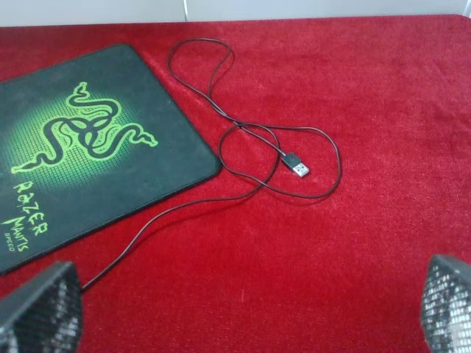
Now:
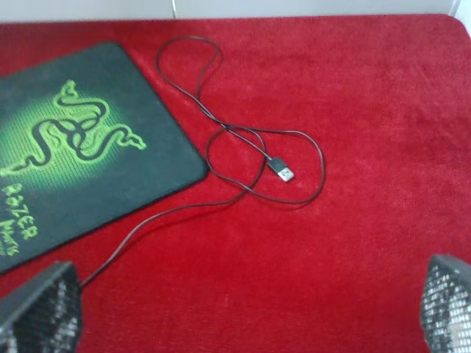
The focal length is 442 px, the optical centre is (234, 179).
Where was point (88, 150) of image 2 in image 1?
[100, 148]
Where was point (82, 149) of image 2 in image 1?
[94, 147]
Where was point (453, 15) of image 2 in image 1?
[468, 15]
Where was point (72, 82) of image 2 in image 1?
[84, 83]
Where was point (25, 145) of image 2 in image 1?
[37, 144]
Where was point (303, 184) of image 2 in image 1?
[319, 179]
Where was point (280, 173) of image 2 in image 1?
[294, 168]
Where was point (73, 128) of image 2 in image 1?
[85, 127]
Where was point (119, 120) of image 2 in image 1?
[131, 119]
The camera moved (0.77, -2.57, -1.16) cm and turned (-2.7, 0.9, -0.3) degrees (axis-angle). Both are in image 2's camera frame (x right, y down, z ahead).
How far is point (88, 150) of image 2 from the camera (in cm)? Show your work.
Match in image 1: (100, 148)
Lens distortion: small
With the camera's turn undone = (100, 148) rotated by (2.7, -0.9, 0.3) degrees = (92, 126)
Disparity in y = 126 - 150 = -24 px
Pixels from centre = 126 - 179 = -53 px
Depth = (focal length * move down - pixels from centre * move ahead) / disparity = (442 * (-2.57) - (-53) * (-1.16)) / (-24) = (-1135.94 - 61.48) / (-24) = -1197.42 / (-24) = 49.9 cm
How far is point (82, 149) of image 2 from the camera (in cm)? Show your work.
Match in image 1: (94, 147)
Lens distortion: small
With the camera's turn undone = (94, 147) rotated by (2.7, -0.9, 0.3) degrees = (86, 125)
Disparity in y = 125 - 149 = -24 px
Pixels from centre = 125 - 179 = -54 px
Depth = (focal length * move down - pixels from centre * move ahead) / disparity = (442 * (-2.57) - (-54) * (-1.16)) / (-24) = (-1135.94 - 62.64) / (-24) = -1198.58 / (-24) = 49.9 cm
